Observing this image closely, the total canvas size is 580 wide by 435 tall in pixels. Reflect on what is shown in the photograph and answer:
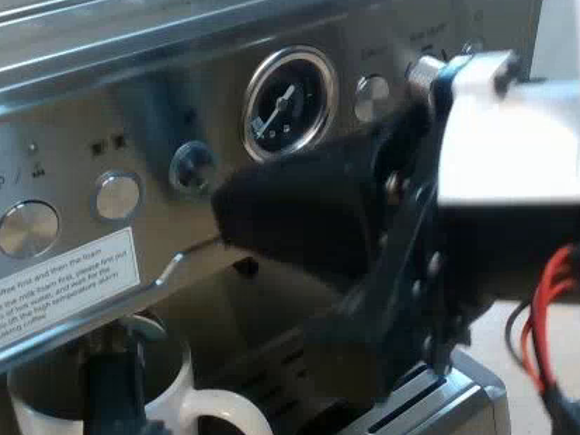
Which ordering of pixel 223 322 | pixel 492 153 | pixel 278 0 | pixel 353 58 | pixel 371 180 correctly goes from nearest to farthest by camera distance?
1. pixel 492 153
2. pixel 371 180
3. pixel 278 0
4. pixel 353 58
5. pixel 223 322

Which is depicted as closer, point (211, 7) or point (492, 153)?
point (492, 153)

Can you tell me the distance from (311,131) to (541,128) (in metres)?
0.130

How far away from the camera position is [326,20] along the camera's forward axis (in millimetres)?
309

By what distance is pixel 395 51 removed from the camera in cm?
34.0

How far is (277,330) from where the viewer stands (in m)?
0.538

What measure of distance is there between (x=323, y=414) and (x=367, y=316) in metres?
0.310

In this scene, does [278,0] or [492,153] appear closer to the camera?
[492,153]

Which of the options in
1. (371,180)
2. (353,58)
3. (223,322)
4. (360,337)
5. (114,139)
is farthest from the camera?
(223,322)

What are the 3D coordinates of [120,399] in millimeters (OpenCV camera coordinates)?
(-61, 65, 306)

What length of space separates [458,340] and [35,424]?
21.1 centimetres

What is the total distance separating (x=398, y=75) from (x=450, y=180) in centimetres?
14.0

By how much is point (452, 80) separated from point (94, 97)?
105mm

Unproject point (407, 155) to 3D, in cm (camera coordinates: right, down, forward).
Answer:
(3.4, -1.8, 24.7)

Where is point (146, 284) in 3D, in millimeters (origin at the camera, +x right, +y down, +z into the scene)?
(-50, 24, 303)

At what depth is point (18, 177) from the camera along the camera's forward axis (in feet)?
0.829

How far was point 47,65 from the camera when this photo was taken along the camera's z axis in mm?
247

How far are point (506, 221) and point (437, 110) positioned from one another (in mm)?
37

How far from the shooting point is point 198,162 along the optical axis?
0.296 metres

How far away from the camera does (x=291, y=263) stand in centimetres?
26.4

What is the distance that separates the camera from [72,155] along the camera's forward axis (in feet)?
0.859

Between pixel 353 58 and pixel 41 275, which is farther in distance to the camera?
pixel 353 58

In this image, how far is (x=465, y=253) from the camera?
222mm
